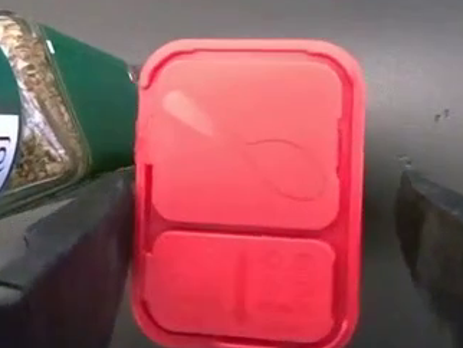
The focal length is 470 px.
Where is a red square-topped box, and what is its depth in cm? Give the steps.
Location: (252, 104)
Endpoints: (137, 195), (361, 201)
Span in the image = √((361 - 137)² + (201 - 195)²) = 224 px
Physical span ≈ 4.1 cm
Distance = focal length × physical span / span in the image = 470 × 4.1 / 224 = 8.6 cm
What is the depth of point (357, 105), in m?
0.084
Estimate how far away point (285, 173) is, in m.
0.083
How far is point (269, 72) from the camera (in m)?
0.084
